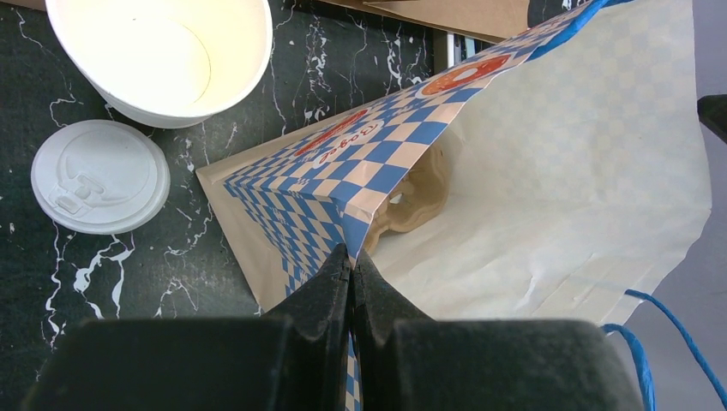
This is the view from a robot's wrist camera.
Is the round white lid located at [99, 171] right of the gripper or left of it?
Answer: The side of the gripper that the round white lid located at [99, 171] is on is the left.
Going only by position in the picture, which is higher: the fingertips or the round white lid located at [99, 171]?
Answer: In the picture, the round white lid located at [99, 171] appears higher than the fingertips.
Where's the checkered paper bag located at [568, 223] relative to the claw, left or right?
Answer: To center on the checkered paper bag located at [568, 223], the arm must translate right.
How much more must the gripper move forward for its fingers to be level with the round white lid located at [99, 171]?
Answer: In the pointing direction, the distance still to close between the jaws and the round white lid located at [99, 171] is 0.119 meters.
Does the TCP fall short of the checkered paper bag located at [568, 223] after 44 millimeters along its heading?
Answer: Yes.
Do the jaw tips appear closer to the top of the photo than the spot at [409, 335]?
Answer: Yes.
